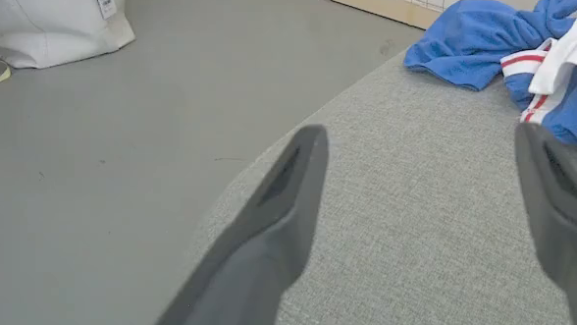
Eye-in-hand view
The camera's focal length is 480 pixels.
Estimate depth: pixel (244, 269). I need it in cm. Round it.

8 cm

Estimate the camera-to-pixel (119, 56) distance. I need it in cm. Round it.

127 cm

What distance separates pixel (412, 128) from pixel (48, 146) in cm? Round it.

86 cm

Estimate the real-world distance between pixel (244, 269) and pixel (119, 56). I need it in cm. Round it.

129 cm

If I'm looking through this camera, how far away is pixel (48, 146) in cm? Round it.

101 cm

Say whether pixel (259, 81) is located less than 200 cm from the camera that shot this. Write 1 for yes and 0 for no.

1

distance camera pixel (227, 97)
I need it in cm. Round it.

108 cm

